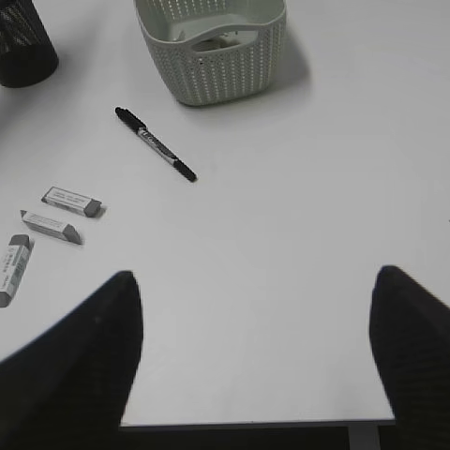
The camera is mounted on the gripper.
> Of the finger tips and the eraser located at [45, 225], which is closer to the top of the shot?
the eraser located at [45, 225]
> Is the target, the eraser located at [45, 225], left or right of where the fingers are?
left
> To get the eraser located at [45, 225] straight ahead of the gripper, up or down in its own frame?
down
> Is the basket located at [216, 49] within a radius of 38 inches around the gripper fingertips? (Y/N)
Y
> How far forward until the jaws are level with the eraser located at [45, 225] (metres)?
0.272
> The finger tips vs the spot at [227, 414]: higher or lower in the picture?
higher
